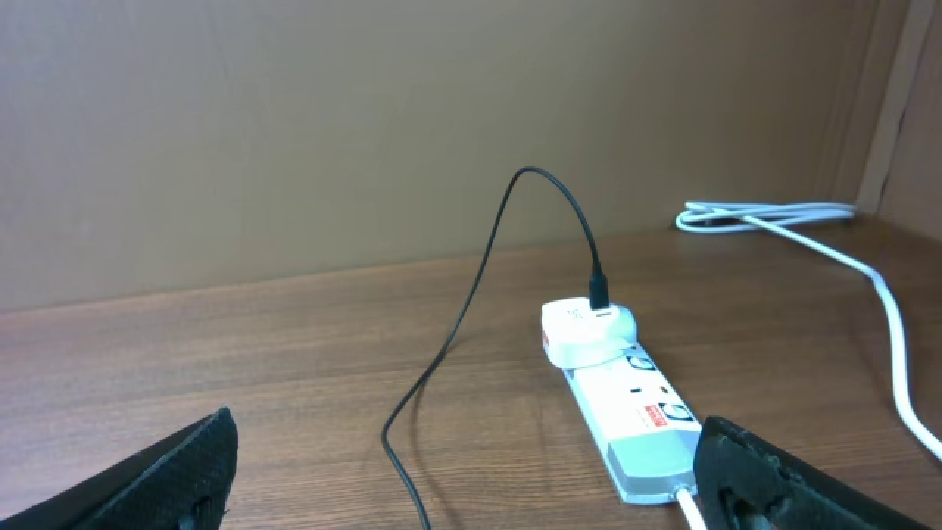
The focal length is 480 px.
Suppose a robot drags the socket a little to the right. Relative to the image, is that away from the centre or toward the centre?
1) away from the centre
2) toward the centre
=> 1)
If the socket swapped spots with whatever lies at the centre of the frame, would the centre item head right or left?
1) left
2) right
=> 2)
